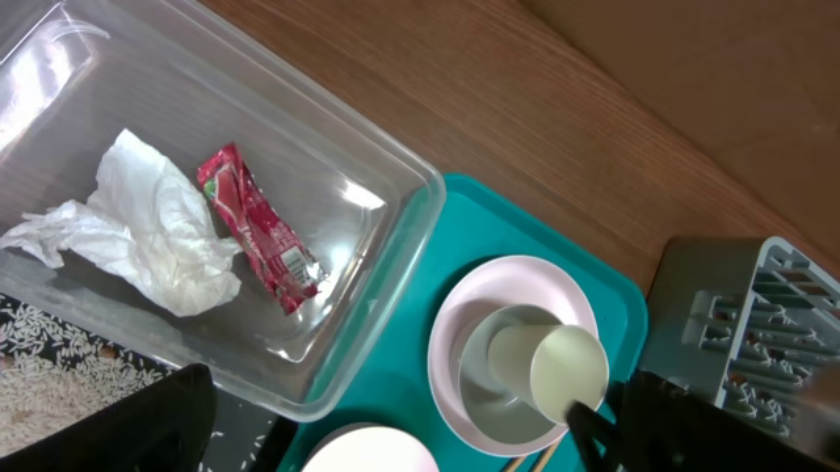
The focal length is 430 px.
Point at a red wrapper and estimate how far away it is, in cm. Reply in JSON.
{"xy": [256, 227], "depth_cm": 33.0}
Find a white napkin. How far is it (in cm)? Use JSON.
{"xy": [146, 236], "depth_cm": 28.7}
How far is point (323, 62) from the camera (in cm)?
37.8
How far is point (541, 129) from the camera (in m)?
0.452
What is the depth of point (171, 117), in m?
0.331
